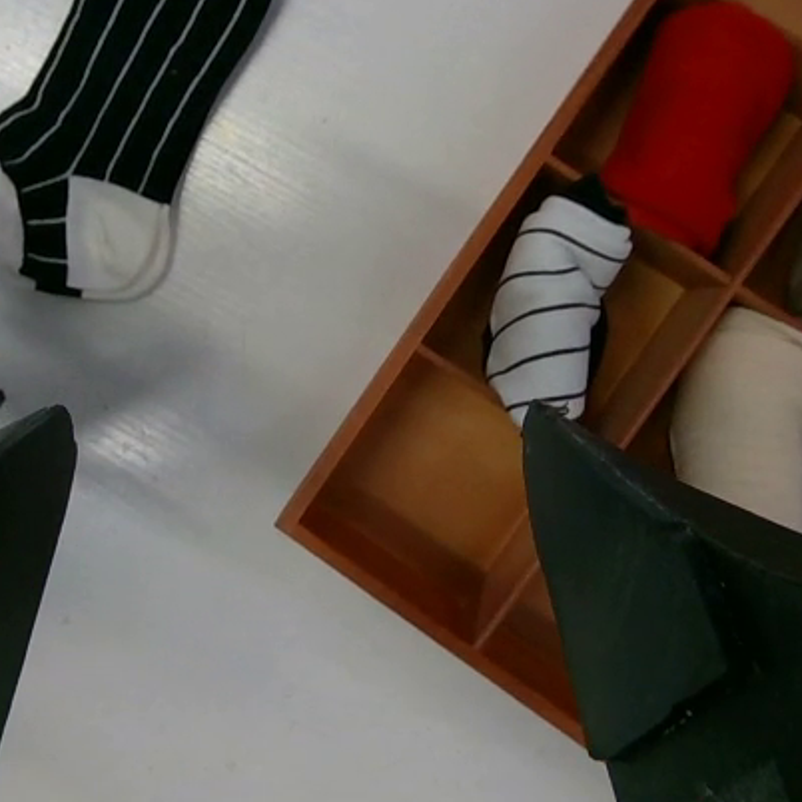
### right shift needed to reach the black-and-white striped fabric sock seen at (569, 254)? (Y/N)
Y

### Fingertips to the smooth beige roll seen at (759, 392), what's the distance? Answer in mm. Number only.
209

### how far till the fingertips are even with the black-and-white striped fabric sock seen at (569, 254)
Answer in mm. Number only.
125

